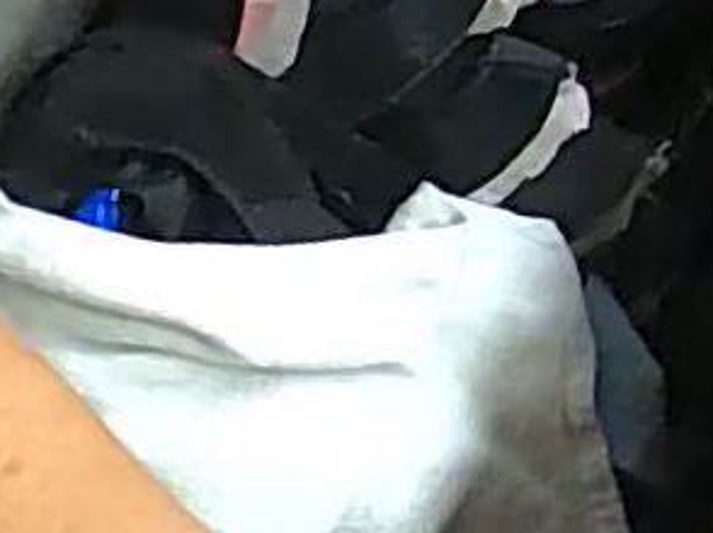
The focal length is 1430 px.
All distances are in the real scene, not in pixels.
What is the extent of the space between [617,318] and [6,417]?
452mm

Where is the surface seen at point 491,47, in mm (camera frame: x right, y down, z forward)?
(65, -107, 696)

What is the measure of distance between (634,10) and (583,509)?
0.957 feet

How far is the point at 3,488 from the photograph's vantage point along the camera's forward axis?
0.254m

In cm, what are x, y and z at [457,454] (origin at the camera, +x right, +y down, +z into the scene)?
(4.5, 8.4, 63.5)

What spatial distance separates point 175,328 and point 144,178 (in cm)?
7.2

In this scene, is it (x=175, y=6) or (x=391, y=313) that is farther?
(x=175, y=6)

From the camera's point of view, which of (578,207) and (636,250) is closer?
(578,207)

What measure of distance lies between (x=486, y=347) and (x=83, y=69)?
22.9 centimetres

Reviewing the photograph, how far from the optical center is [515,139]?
0.692m

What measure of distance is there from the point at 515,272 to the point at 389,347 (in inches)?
4.22

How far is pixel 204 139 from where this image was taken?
0.663m

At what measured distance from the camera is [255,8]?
27.97 inches

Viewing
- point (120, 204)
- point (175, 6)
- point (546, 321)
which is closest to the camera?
point (120, 204)

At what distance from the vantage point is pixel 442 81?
2.305 feet

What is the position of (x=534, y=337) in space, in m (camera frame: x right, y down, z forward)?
(0.082, 0.033, 0.654)

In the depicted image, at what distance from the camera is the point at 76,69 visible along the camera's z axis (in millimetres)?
686

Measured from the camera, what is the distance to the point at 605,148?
0.699 meters

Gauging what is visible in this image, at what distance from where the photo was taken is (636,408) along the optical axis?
0.653 metres

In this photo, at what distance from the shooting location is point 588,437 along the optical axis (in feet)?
2.129

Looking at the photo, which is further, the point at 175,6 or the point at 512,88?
the point at 175,6

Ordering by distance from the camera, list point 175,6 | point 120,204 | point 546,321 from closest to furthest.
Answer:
1. point 120,204
2. point 546,321
3. point 175,6

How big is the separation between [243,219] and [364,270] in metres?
0.055
